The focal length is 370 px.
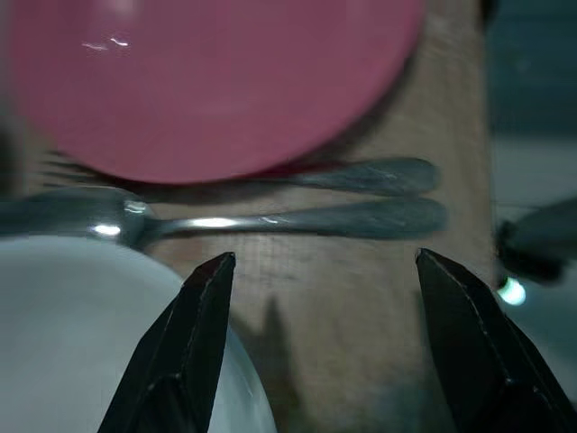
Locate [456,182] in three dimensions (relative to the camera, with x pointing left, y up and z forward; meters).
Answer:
(-0.069, 0.014, 0.160)

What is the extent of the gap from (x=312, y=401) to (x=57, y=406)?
93mm

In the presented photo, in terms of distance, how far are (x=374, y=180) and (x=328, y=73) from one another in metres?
0.058

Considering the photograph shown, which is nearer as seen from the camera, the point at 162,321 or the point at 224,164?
the point at 162,321

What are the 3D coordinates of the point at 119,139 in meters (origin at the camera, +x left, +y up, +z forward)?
(0.082, 0.036, 0.175)

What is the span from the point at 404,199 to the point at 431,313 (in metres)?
0.070

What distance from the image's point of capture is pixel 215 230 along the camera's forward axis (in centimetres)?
16.5

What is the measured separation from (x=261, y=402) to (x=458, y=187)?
0.377 ft

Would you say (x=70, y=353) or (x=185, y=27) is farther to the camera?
(x=185, y=27)

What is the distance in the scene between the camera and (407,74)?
183 millimetres

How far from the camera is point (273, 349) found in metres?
0.146

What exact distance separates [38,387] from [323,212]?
12.7cm

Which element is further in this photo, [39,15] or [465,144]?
[39,15]

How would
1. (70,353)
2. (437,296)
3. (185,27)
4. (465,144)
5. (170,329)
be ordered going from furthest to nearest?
(185,27)
(465,144)
(70,353)
(437,296)
(170,329)

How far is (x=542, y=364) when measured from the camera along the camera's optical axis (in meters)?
0.069

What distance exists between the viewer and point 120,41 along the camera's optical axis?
203mm

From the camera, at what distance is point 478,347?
75 mm

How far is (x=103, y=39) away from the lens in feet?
0.671

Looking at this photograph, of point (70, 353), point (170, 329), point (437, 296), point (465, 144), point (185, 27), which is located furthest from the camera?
point (185, 27)

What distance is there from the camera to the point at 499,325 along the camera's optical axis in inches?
2.96

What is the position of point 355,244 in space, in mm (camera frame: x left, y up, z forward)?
(-26, -12, 156)

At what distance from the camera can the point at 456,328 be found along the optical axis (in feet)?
0.274

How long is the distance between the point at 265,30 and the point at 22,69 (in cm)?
13.1
